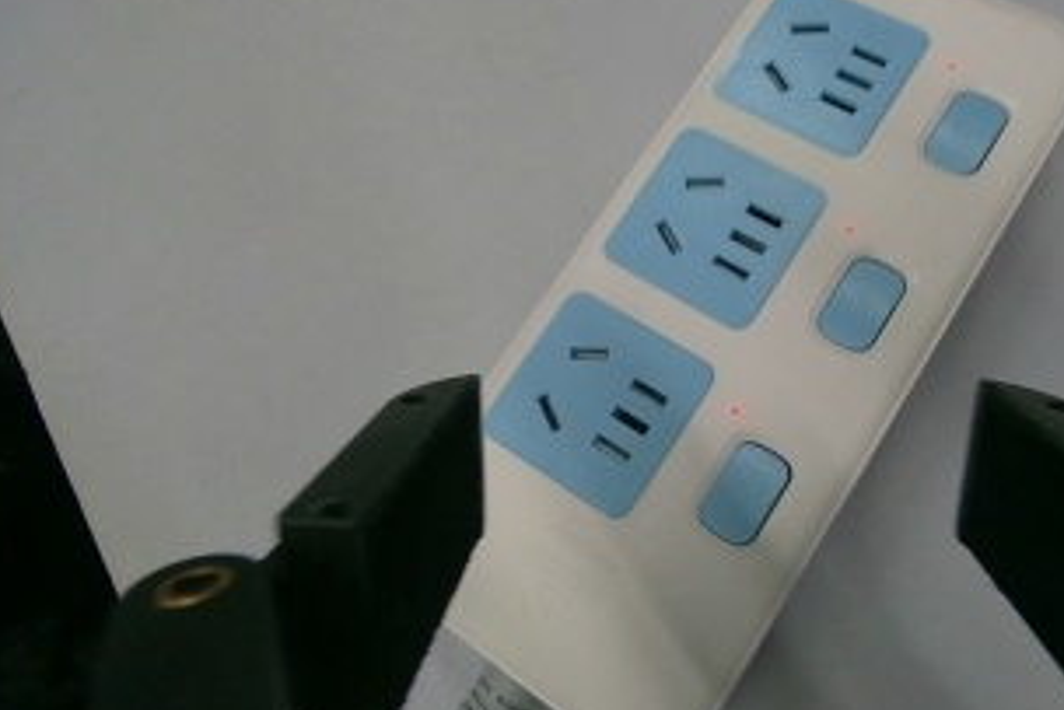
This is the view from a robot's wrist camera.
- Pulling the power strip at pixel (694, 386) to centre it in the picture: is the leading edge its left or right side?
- Left.
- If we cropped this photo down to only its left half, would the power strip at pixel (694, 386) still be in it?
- No.
